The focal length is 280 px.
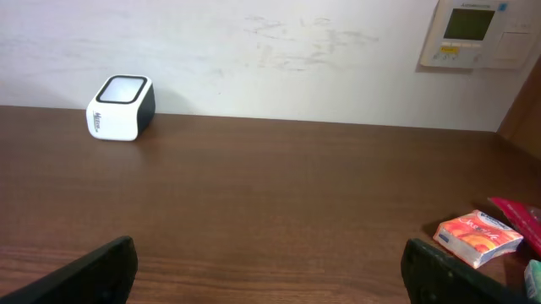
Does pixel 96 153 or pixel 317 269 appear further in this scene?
pixel 96 153

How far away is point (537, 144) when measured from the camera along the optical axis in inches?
22.21

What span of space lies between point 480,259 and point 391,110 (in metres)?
0.398

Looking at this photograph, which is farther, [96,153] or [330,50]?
[330,50]

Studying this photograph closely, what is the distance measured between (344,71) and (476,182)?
319 millimetres

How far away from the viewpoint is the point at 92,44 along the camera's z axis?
21.78 inches

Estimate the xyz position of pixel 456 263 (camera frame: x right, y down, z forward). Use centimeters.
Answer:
(5.1, 3.0, 7.3)

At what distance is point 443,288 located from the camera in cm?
7.4

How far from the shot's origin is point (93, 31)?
1.775 ft

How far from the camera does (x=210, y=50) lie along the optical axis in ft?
1.840

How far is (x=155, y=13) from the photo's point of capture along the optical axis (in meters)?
0.528

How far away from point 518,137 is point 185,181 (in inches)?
27.99

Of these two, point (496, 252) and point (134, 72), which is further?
point (134, 72)

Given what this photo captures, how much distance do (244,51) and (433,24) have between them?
1.241 ft

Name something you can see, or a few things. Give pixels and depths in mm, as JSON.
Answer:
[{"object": "wall panel", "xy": [469, 35], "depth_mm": 546}]

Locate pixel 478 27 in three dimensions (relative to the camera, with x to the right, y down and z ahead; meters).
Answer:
(0.418, -0.246, 0.539)

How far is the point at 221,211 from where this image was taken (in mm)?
359

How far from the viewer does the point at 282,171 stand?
0.449 metres
